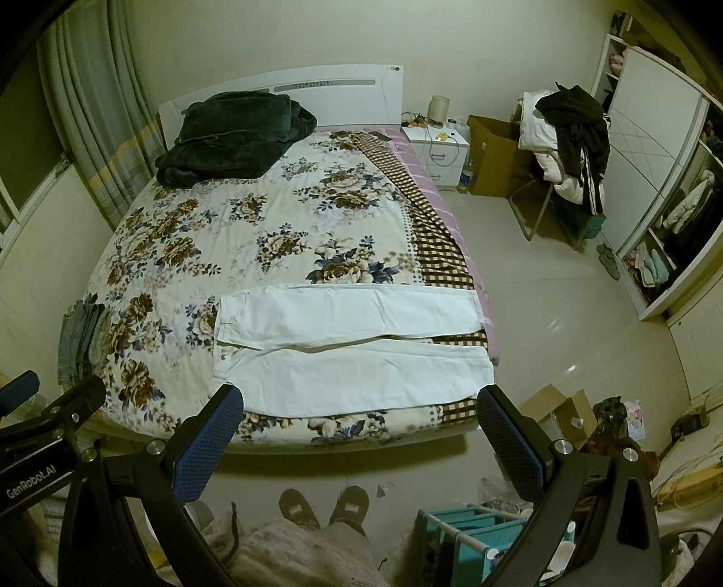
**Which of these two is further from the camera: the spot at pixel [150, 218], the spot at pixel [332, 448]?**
spot at pixel [150, 218]

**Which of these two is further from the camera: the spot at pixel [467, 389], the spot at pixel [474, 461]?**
spot at pixel [474, 461]

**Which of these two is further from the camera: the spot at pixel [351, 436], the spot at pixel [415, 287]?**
spot at pixel [415, 287]

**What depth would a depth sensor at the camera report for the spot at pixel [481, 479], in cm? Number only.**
99.6

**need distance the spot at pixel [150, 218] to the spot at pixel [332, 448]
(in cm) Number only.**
139.4

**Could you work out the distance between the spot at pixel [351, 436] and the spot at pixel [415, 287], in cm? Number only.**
50.0

